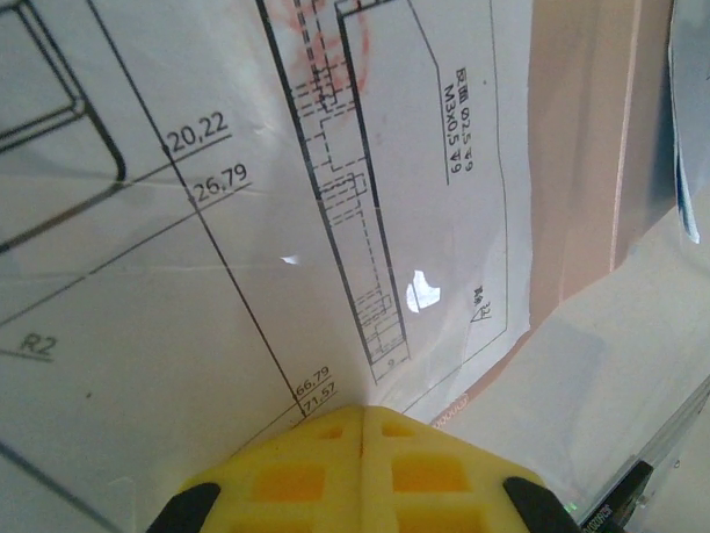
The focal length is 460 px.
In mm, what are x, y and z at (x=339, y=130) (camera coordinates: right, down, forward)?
(-2, -19, 63)

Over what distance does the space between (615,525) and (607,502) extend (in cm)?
1.5

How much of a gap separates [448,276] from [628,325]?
14.6 centimetres

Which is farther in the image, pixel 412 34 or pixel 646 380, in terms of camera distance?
pixel 646 380

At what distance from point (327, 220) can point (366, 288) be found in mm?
17

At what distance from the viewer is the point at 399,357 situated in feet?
0.311

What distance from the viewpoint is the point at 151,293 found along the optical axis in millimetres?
61

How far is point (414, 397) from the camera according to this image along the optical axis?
0.105m

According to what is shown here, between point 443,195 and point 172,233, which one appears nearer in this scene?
point 172,233

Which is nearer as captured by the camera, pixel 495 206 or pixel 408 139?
pixel 408 139

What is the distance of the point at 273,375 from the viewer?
7.8 centimetres

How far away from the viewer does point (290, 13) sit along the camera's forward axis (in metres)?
0.052

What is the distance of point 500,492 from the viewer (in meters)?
0.061

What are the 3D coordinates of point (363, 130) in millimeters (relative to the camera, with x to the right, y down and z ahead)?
(1, -20, 66)

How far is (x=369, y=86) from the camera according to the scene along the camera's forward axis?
64mm

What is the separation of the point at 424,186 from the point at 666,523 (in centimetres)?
73.2

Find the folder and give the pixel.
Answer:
(573, 180)

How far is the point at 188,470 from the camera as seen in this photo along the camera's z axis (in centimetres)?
7.5
